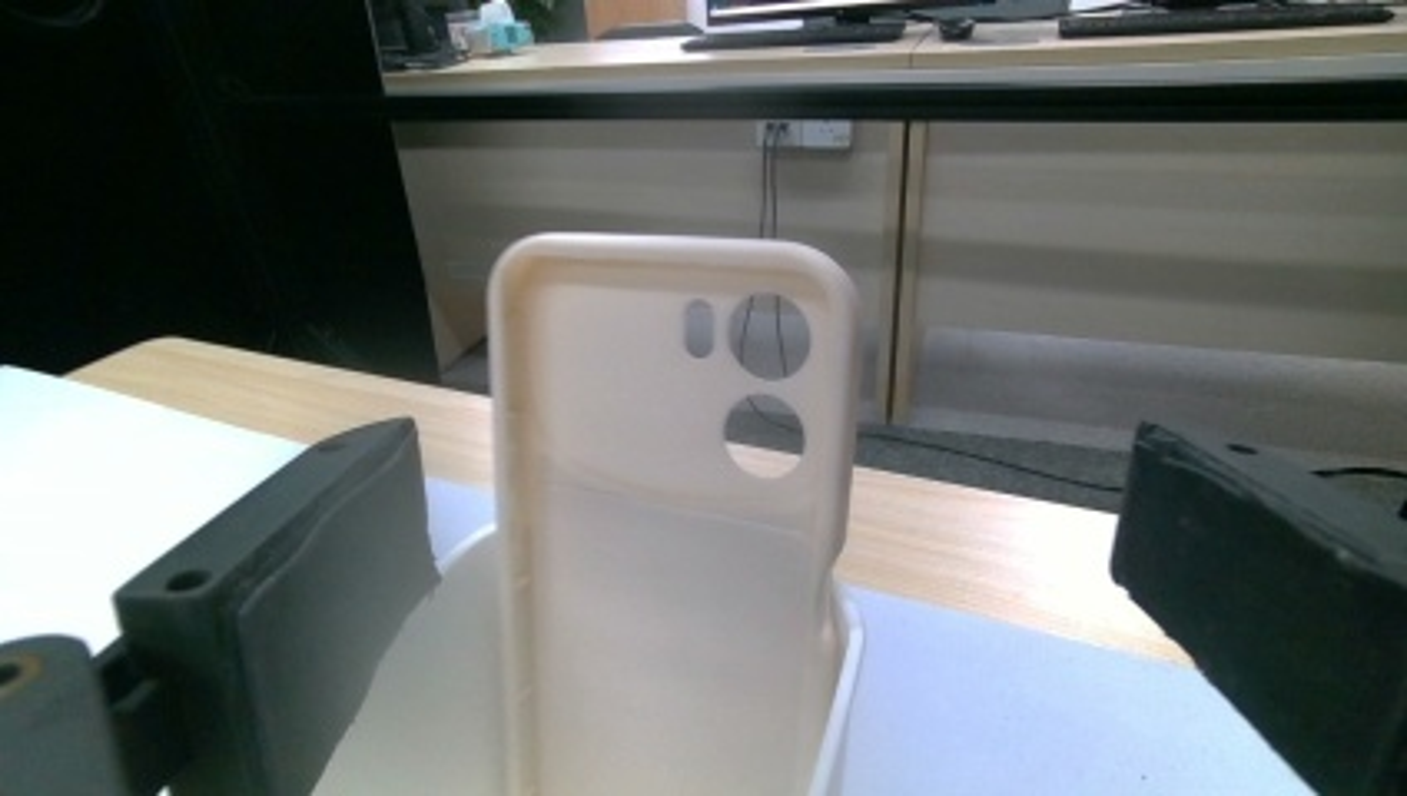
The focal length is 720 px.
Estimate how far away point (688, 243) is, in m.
0.145
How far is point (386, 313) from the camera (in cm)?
141.1
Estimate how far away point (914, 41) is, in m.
1.238
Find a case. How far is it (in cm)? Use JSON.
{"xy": [671, 532], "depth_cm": 16.4}
